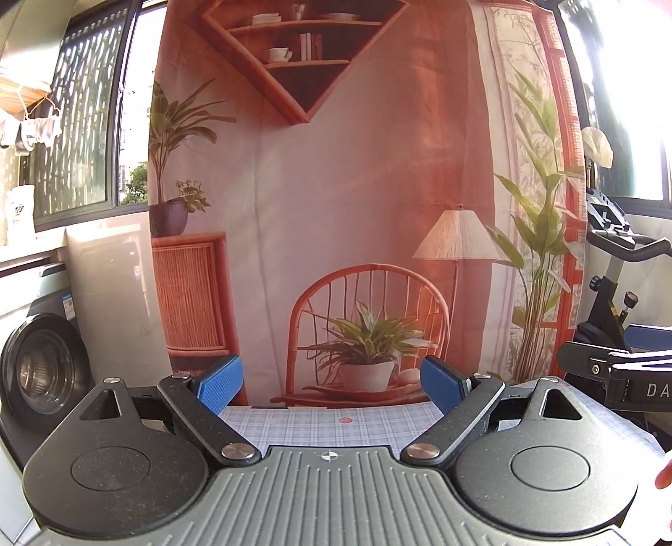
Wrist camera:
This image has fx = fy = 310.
When pixel (332, 196) and pixel (118, 134) are compared by camera distance, the farther is pixel (118, 134).
Measured from the camera, pixel (390, 377) sits behind pixel (341, 473) by 73.6 cm.
Comparing how far pixel (284, 185) and pixel (103, 95) are from the camera, the farther is pixel (103, 95).
The distance between the lens and pixel (122, 121) is 107.7 cm.
